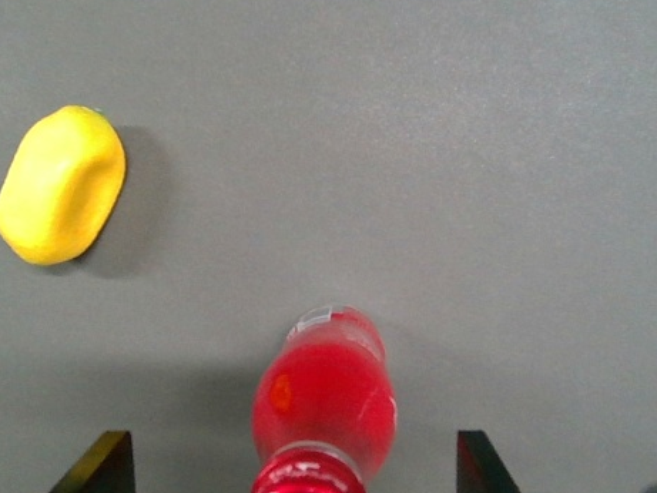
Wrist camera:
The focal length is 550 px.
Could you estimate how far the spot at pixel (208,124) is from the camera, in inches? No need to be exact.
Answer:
about 12 in
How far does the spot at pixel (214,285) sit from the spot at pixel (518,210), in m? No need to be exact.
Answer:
about 0.17 m
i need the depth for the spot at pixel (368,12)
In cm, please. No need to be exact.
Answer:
about 29 cm
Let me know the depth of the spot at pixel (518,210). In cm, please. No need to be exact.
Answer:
about 29 cm
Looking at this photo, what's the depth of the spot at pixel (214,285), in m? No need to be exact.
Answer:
about 0.30 m
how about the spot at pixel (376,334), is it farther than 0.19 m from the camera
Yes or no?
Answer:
yes
